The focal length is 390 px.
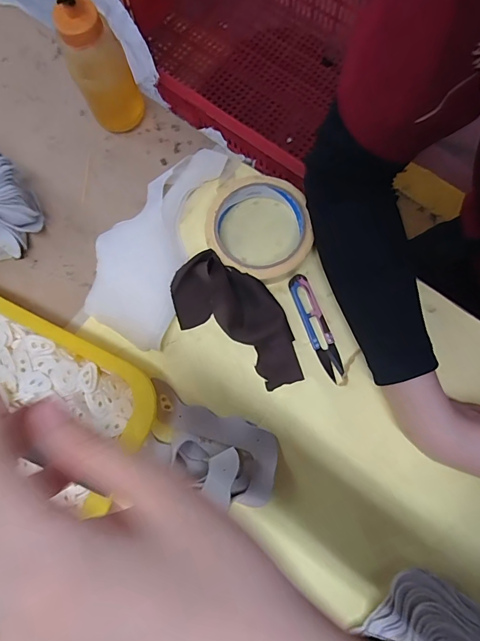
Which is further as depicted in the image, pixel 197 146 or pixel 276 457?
pixel 197 146

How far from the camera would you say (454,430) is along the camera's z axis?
11.18 inches

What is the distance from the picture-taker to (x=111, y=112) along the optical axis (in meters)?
0.376

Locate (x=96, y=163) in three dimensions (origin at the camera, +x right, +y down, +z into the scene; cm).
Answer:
(-14.5, -15.8, 39.9)

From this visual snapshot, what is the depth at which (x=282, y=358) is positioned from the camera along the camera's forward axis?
1.149 ft

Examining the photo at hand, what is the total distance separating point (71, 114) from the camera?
40.8 centimetres

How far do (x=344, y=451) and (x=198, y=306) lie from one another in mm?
180

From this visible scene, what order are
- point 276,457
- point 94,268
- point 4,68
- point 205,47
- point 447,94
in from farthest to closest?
point 205,47
point 4,68
point 94,268
point 276,457
point 447,94

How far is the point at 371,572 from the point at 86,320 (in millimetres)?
325

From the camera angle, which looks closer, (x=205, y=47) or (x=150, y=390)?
(x=150, y=390)

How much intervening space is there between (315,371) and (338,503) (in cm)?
11.2

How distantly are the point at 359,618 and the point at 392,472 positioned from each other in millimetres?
114

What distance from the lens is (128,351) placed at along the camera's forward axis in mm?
359

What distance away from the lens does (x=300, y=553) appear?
32.9 centimetres

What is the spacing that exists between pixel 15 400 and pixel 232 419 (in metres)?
0.184

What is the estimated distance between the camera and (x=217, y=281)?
33.1cm

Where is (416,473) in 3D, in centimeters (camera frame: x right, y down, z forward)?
(14.9, 12.9, 33.3)

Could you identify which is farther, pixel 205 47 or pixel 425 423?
pixel 205 47

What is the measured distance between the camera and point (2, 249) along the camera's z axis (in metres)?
0.377

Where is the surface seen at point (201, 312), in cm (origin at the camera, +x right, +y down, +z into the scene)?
(-3.5, -0.8, 36.0)

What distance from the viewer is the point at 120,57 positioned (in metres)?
0.337

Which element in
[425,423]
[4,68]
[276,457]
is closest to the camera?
[425,423]

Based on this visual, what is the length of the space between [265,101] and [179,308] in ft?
2.196
